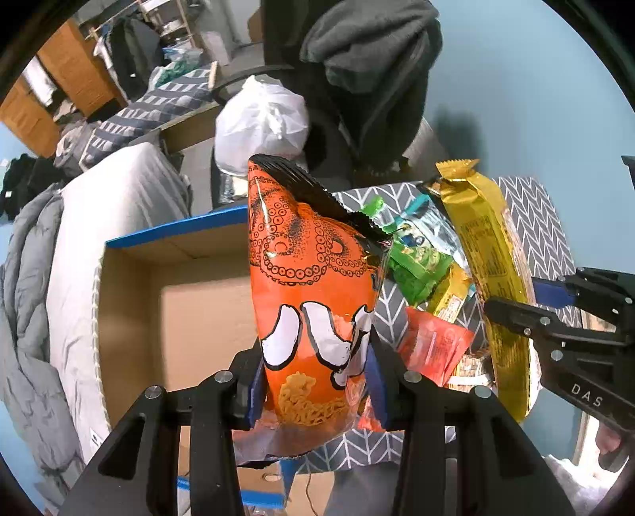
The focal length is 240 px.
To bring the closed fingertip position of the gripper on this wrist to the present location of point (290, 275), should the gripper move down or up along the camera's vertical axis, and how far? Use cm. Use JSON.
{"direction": "up", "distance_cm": 3.2}

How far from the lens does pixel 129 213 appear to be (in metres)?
0.71

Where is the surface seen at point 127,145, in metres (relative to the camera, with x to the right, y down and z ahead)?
(-1.140, -0.733, 0.997)

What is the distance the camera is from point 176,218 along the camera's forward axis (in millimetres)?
1003

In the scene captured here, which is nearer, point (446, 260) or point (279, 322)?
point (279, 322)

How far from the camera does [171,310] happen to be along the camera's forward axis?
307 mm

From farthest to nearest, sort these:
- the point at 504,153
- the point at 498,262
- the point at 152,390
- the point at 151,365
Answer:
1. the point at 504,153
2. the point at 151,365
3. the point at 498,262
4. the point at 152,390

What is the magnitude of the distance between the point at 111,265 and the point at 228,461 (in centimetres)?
31.7

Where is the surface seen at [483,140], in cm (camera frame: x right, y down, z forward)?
(46.0, -35.2, 48.9)

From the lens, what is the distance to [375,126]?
35.7 cm

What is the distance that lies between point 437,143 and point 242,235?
80.8 cm

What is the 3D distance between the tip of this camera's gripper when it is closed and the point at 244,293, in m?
0.20

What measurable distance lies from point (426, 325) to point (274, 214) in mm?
215

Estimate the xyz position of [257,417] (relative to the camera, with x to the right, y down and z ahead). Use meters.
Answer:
(-0.020, 0.051, 0.071)

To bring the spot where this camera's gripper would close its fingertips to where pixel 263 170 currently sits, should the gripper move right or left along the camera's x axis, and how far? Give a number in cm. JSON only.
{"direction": "left", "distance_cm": 2.3}

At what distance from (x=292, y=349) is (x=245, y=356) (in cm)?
2.1

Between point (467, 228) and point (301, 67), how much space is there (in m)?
0.77

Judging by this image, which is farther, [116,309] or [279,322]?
[116,309]

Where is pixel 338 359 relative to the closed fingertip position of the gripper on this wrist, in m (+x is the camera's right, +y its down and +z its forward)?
(0.009, 0.000, -0.043)

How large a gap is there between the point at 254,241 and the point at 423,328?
21.3cm

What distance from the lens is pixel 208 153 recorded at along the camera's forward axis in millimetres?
1263

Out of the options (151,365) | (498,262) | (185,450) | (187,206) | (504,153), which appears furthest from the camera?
(187,206)

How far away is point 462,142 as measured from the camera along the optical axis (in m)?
0.59

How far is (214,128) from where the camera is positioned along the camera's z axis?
1232 millimetres

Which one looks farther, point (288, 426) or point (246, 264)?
point (246, 264)

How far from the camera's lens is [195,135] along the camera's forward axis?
122.2cm

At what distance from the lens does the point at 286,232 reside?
0.298ft
